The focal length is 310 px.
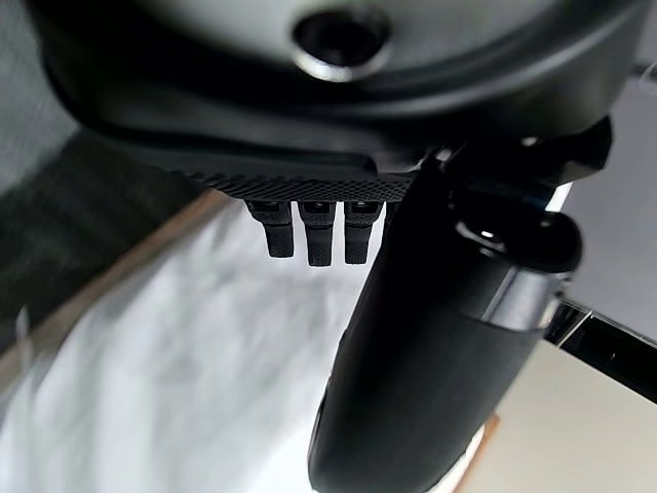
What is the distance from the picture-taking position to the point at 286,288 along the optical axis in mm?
289

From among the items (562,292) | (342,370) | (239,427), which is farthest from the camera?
(239,427)

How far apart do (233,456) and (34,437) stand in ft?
0.535

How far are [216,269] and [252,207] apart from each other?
0.612 ft

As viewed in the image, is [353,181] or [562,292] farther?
[353,181]

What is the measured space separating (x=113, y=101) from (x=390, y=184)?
2.25 inches

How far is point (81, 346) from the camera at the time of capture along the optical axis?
0.880 ft

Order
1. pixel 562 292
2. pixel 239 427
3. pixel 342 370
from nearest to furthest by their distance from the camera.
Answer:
pixel 562 292, pixel 342 370, pixel 239 427

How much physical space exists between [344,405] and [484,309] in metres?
0.037

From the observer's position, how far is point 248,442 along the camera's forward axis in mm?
247

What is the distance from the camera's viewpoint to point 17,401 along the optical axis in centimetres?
25.6

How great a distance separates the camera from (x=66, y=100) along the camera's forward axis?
5.0 cm

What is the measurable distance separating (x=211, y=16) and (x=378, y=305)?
0.172ft

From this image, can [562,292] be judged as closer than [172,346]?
Yes

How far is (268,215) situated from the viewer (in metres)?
0.141

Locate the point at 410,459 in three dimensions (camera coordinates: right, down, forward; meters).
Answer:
(0.014, 0.041, 0.064)

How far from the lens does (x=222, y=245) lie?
0.306m

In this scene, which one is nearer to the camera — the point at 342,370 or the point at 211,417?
the point at 342,370

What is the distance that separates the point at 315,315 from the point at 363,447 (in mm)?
216

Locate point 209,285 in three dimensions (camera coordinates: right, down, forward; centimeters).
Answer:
(-12.5, 2.4, 29.1)

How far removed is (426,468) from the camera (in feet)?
0.217

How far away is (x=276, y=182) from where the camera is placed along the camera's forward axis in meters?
0.077

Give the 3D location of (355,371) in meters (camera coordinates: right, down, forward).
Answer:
(0.003, 0.023, 0.065)
